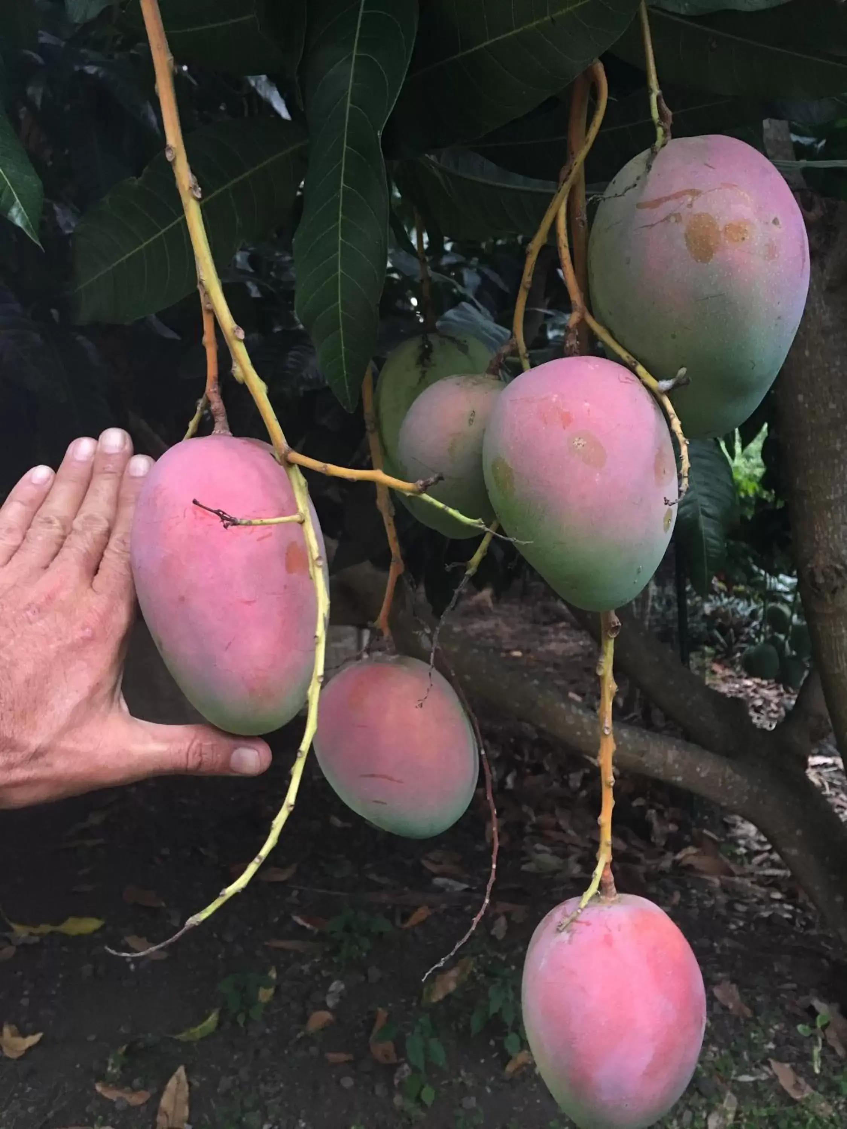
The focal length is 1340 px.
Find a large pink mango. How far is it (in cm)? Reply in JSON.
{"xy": [701, 274], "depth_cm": 59.9}
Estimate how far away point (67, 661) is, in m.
0.70
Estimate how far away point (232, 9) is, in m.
0.72
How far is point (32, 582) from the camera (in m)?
0.73
